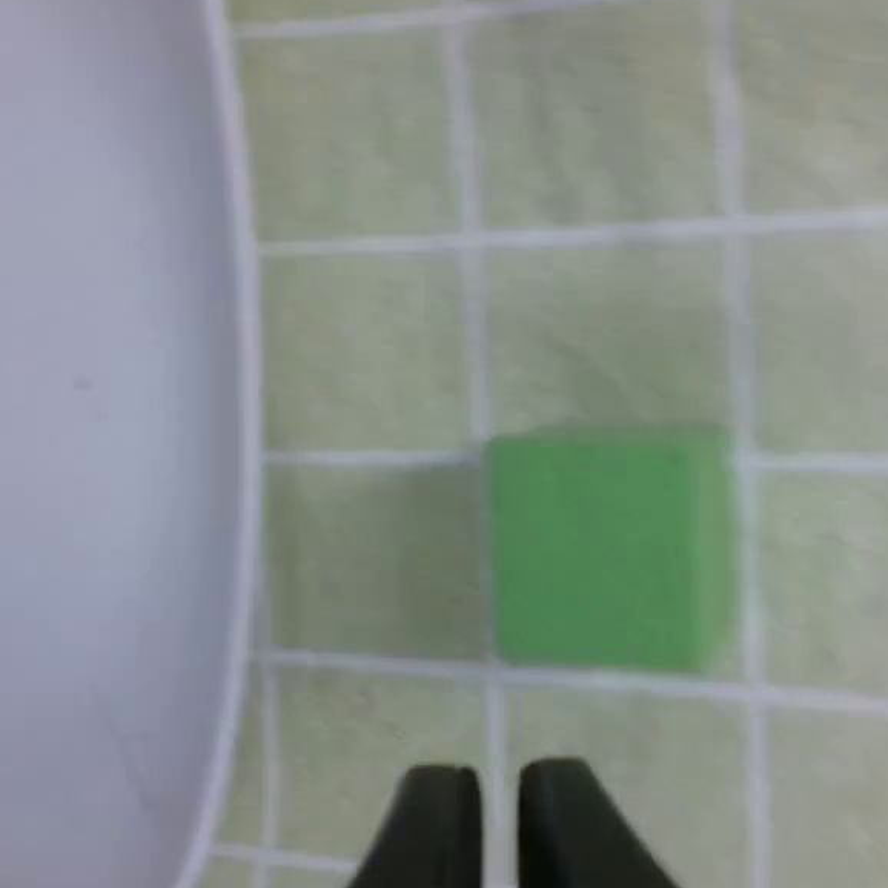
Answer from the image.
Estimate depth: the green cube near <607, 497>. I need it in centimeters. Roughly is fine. 22
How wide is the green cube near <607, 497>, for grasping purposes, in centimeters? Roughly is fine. 4
